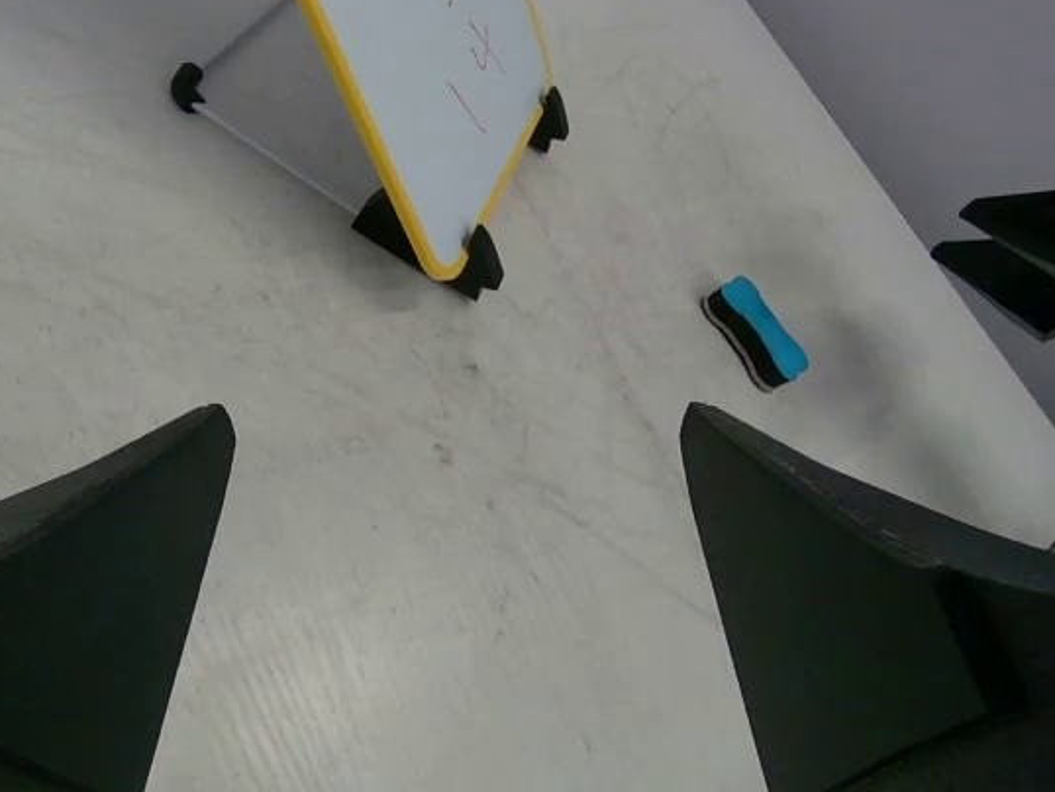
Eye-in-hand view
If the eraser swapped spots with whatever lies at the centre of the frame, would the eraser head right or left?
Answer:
left
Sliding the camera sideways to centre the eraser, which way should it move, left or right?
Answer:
right
